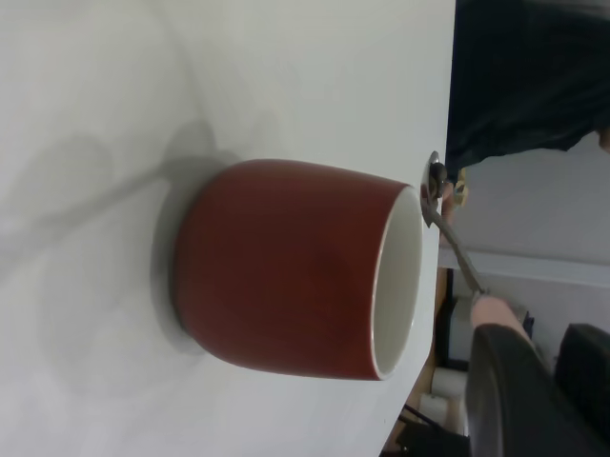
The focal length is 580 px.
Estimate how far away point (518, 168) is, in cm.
168.5
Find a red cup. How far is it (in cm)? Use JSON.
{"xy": [297, 261], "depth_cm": 21.4}
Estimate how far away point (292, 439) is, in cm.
40.2
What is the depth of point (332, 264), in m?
0.210
